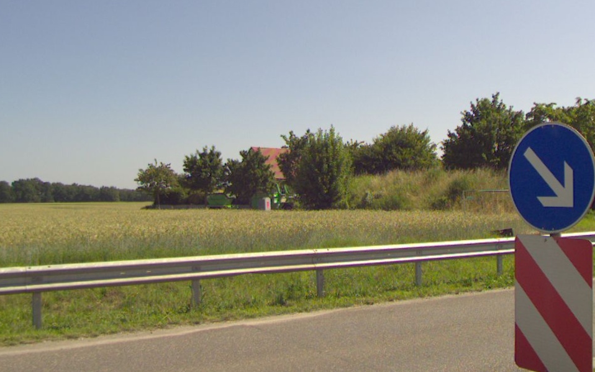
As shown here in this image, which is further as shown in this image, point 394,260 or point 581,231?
point 394,260

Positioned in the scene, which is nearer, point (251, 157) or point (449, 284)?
point (449, 284)

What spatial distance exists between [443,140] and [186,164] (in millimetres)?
34482

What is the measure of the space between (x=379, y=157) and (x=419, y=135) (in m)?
4.82

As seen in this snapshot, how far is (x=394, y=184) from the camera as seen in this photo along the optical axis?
49.6 metres

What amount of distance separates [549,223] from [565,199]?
0.50 feet

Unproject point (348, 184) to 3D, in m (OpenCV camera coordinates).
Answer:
(4.60, -0.10, 55.12)

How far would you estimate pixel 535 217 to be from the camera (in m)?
3.55

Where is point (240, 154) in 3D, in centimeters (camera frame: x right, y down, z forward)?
(-696, -361, 7382)

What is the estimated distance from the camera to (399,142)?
206ft

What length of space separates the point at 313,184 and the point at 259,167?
22.8 m

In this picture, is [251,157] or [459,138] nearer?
[459,138]

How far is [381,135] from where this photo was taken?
6326 cm

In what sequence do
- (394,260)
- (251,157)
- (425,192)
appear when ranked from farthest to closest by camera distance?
(251,157)
(425,192)
(394,260)

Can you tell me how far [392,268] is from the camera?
10.2m

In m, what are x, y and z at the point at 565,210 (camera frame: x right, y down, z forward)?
(1.43, 0.13, 3.29)

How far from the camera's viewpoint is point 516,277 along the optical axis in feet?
31.0

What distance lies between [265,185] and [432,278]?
66.0 metres

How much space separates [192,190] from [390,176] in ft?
113

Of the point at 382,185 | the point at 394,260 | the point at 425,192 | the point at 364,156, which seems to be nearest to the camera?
the point at 394,260

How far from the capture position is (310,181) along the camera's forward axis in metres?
53.9

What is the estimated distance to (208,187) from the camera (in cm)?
7704

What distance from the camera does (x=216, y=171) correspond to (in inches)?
3037
